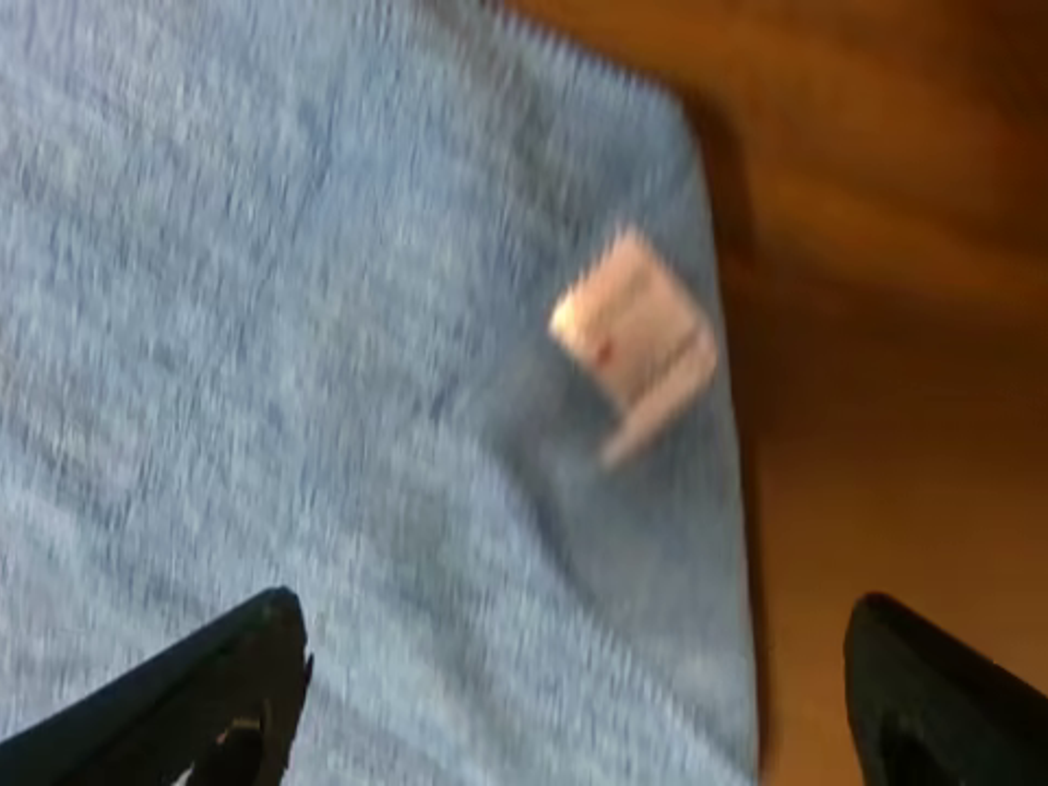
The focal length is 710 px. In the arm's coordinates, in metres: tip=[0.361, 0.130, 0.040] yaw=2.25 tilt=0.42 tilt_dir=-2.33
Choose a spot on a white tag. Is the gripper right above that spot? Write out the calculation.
White tag: at (629, 326)
Where the gripper would land: (583, 557)
Offset right in the picture ≈ 0.009 m
Offset up in the picture ≈ 0.046 m
Picture right, in the arm's axes = (cos(yaw), sin(yaw)) = (cos(2.25), sin(2.25)) = (-0.628, 0.778)
Picture up, in the arm's axes = (-sin(yaw), cos(yaw)) = (-0.778, -0.628)
Move = offset right × picture right + offset up × picture up = 0.009 × (-0.628, 0.778) + 0.046 × (-0.778, -0.628) = (-0.041, -0.022) m
New position = tip + move = (0.361, 0.130) + (-0.041, -0.022) = (0.320, 0.108) m
Distance to move = √((-0.041)² + (-0.022)²) = 0.047 m
Lined up (within 0.02 m)? 0.047 ≥ 0.02, so no
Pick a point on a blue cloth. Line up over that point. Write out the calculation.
Blue cloth: at (247, 210)
Where the gripper would land: (583, 557)
Offset right in the picture ≈ -0.071 m
Offset up in the picture ≈ 0.071 m
Picture right, in the arm's axes = (cos(yaw), sin(yaw)) = (cos(2.25), sin(2.25)) = (-0.628, 0.778)
Picture up, in the arm's axes = (-sin(yaw), cos(yaw)) = (-0.778, -0.628)
Move = offset right × picture right + offset up × picture up = -0.071 × (-0.628, 0.778) + 0.071 × (-0.778, -0.628) = (-0.011, -0.100) m
New position = tip + move = (0.361, 0.130) + (-0.011, -0.100) = (0.350, 0.030) m
Distance to move = √((-0.011)² + (-0.100)²) = 0.101 m
Already lined up (within 0.02 m)? 0.101 ≥ 0.02, so no
